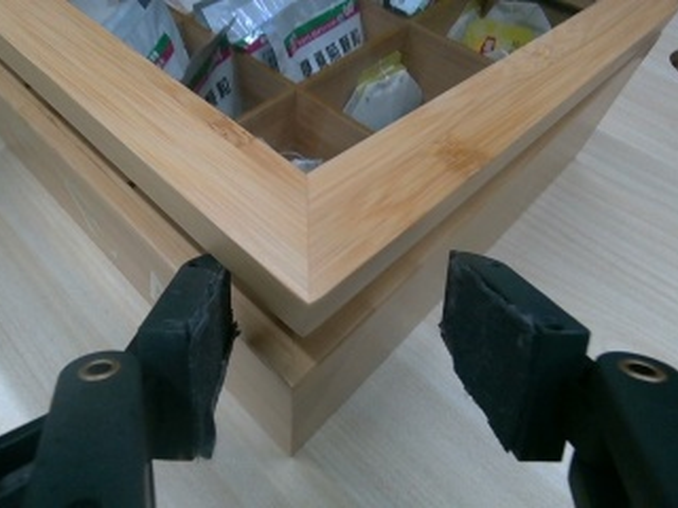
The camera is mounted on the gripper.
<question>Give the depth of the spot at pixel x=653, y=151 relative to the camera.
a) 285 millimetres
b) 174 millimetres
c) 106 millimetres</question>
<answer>a) 285 millimetres</answer>
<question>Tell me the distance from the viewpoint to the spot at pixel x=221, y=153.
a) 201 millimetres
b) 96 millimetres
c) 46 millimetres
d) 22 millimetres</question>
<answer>b) 96 millimetres</answer>
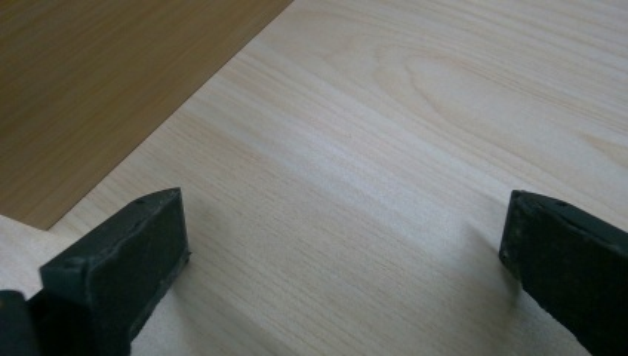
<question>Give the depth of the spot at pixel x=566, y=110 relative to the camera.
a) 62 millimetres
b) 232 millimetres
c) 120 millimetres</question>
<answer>c) 120 millimetres</answer>
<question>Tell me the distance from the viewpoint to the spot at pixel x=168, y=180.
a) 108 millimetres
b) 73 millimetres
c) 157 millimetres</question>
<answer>a) 108 millimetres</answer>
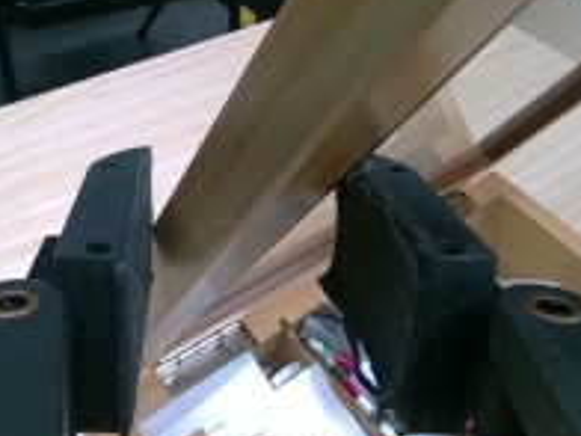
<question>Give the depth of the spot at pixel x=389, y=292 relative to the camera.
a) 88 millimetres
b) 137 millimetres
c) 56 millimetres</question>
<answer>a) 88 millimetres</answer>
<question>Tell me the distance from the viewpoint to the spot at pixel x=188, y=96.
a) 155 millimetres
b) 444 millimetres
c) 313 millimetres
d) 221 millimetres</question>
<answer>b) 444 millimetres</answer>
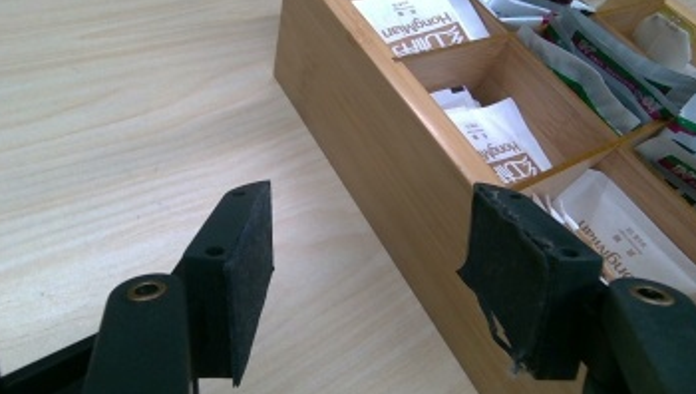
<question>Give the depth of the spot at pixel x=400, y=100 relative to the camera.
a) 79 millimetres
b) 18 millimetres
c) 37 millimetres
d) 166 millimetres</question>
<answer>d) 166 millimetres</answer>
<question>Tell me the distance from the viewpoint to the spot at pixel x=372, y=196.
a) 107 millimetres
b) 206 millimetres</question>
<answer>b) 206 millimetres</answer>
